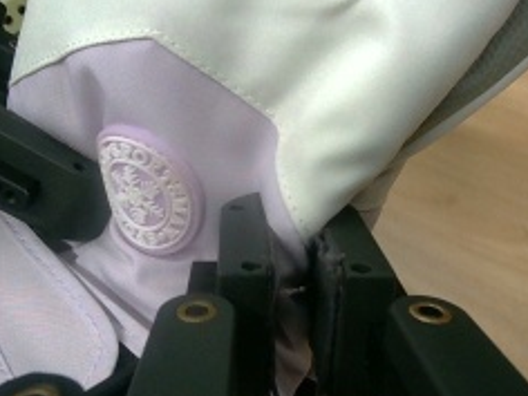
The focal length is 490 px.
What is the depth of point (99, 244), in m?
0.116
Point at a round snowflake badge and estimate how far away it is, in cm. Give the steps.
Pixel: (148, 182)
Edges: (134, 128), (169, 251)
Apparent span = sqrt((169 - 134)**2 + (251 - 128)**2) = 128 px
Physical span ~ 2.5 cm
Distance = focal length * physical span / apparent span = 490 * 2.5 / 128 = 9.6 cm
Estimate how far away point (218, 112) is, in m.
0.088
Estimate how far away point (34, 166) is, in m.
0.099
